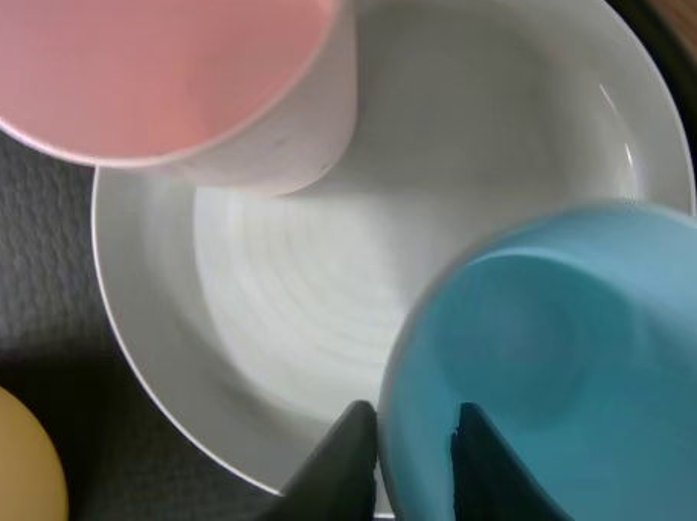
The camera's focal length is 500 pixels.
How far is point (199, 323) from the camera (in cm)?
16.6
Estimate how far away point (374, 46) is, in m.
0.174
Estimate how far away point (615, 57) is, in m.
0.158
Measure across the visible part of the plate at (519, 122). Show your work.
Real span ≈ 18.4 cm
Edges: (128, 359), (626, 26)
Span in the image = √((626 - 128)² + (359 - 26)²) = 599 px
